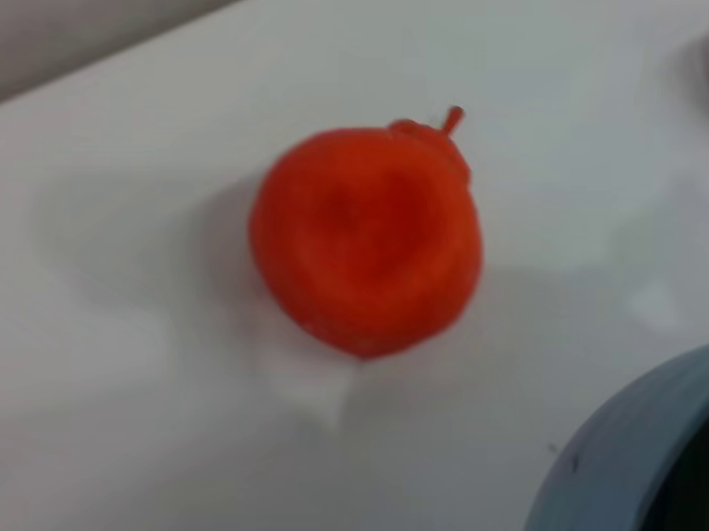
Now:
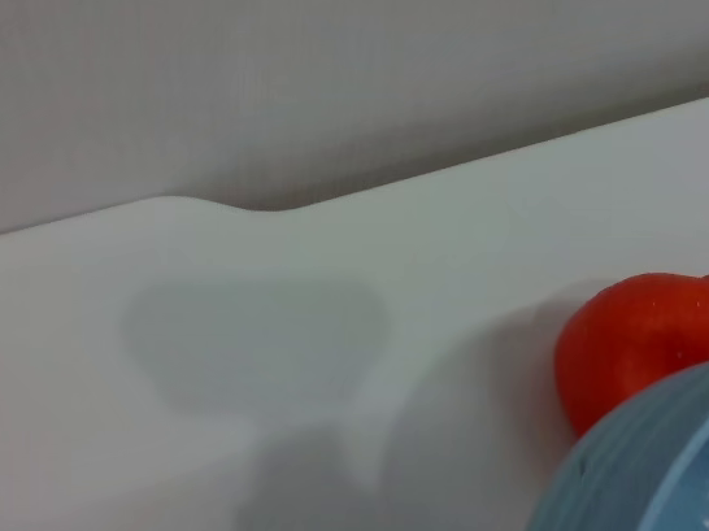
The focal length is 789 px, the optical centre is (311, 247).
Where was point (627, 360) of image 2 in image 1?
[297, 228]
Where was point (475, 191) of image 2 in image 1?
[171, 69]
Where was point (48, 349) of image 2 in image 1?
out of view
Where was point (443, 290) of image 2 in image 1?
[142, 182]
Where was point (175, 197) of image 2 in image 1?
out of view
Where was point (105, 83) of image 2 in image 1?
out of view
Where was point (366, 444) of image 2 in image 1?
[70, 359]
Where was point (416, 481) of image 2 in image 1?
[125, 385]
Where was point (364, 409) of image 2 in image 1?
[64, 324]
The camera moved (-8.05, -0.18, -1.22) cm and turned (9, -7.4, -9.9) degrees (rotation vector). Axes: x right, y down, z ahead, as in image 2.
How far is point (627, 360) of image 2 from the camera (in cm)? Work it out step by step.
Same point in image 1: (297, 228)
Lens distortion: small
With the camera's turn undone = (297, 228) rotated by (-9, 7.4, 9.9) degrees = (392, 359)
Disparity in x = 392 − 627 = -235 px
Pixels from centre = 392 − 311 = 81 px
Depth = (focal length × move right − pixels from centre × move ahead) / disparity = (789 × (-8.05) − 81 × (-1.22)) / (-235) = (-6351.45 − (-98.82)) / (-235) = -6252.63 / (-235) = 26.6 cm
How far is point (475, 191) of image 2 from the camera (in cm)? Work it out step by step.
Same point in image 1: (171, 69)
Lens distortion: small
With the camera's turn undone = (171, 69) rotated by (-9, 7.4, 9.9) degrees = (297, 185)
Disparity in x = 297 − 475 = -178 px
Pixels from centre = 297 − 311 = -14 px
Depth = (focal length × move right − pixels from centre × move ahead) / disparity = (789 × (-8.05) − (-14) × (-1.22)) / (-178) = (-6351.45 − 17.08) / (-178) = -6368.53 / (-178) = 35.8 cm
